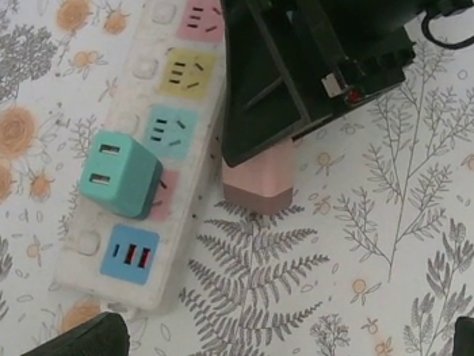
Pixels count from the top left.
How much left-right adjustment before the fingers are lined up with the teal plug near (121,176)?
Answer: Left 9.4 cm
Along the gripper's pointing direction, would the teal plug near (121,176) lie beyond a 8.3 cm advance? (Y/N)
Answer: Y
